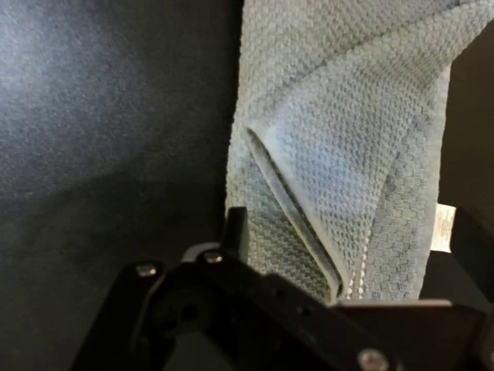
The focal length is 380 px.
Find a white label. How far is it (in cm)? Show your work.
Position in the image: (443, 227)
Edge pixels: (440, 251), (446, 205)
Apparent size = sqrt((446 - 440)^2 + (251 - 205)^2) = 46 px
Physical size ≈ 3.5 cm
Depth = focal length * physical size / apparent size = 380 * 3.5 / 46 = 28.9 cm
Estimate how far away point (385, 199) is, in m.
0.251
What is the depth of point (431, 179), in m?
0.264
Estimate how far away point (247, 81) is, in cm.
19.5
